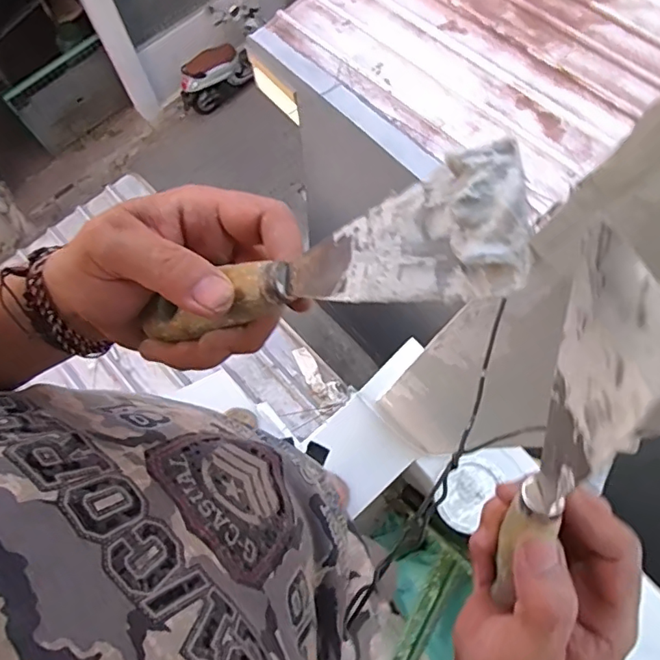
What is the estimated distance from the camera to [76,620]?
19.2 centimetres

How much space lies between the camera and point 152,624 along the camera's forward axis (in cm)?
21.3

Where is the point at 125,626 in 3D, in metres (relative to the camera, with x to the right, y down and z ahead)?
(-0.080, 0.117, 0.204)

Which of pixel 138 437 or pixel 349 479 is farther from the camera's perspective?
pixel 349 479

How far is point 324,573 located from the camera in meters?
0.364

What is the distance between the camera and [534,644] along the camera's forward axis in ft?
0.670

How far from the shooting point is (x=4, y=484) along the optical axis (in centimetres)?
21.3

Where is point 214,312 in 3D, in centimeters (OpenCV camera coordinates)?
(-4.5, -0.7, 20.0)

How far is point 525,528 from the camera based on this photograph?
8.55 inches

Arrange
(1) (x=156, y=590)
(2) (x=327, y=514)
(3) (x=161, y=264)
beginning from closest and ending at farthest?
(3) (x=161, y=264), (1) (x=156, y=590), (2) (x=327, y=514)

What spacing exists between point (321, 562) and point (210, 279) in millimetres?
250

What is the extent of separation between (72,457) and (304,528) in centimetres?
17.3

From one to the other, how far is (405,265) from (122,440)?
209mm

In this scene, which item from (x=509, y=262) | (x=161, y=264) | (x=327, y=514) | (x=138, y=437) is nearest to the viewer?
(x=509, y=262)

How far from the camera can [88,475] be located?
247mm

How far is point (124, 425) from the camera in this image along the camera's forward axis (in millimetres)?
309

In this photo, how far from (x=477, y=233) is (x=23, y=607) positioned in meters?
0.197

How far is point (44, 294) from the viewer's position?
0.256 metres

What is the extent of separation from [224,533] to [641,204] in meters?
0.295

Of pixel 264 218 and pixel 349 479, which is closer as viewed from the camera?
pixel 264 218

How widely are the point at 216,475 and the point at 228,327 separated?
14.4cm

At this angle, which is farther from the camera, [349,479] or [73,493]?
[349,479]

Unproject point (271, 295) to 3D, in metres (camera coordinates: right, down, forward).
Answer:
(-0.022, -0.013, 0.194)
